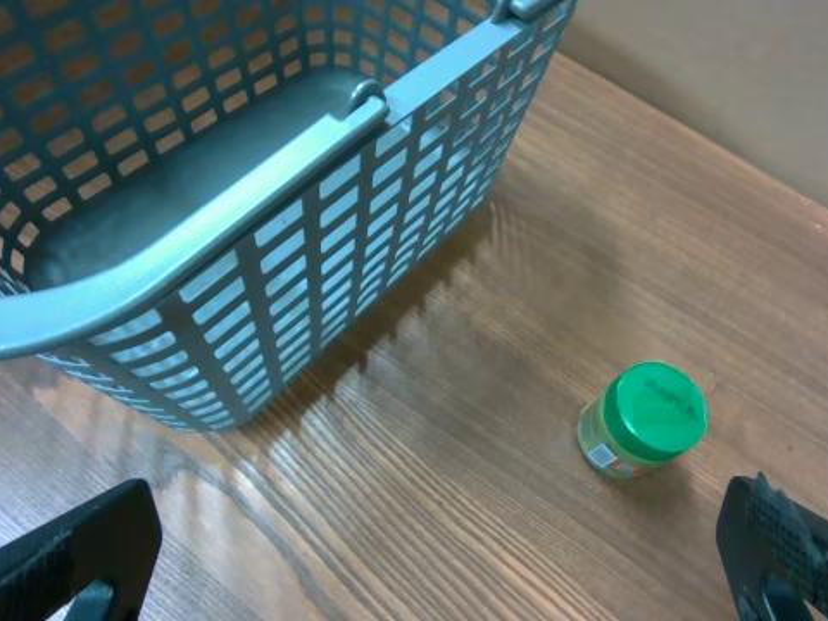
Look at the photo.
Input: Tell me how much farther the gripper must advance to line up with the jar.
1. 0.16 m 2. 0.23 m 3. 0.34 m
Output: 2. 0.23 m
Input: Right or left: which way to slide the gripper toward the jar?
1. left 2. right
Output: 2. right
